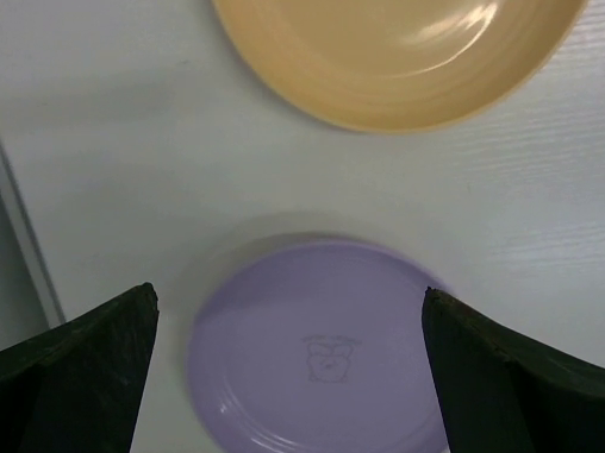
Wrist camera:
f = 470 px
Q1. Give an estimate of the distance between point (230,290) and point (521,58). Report lengths in mm. A rough figure will do.
A1. 216 millimetres.

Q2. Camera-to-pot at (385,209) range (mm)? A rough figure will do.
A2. I don't see any pot in this image.

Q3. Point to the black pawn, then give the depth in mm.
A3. I can't spot any black pawn.

Q4. I'd like the distance from the camera to point (471,181). Report lengths in mm. A rough figure will do.
A4. 285 millimetres.

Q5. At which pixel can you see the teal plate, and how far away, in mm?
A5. I don't see a teal plate.

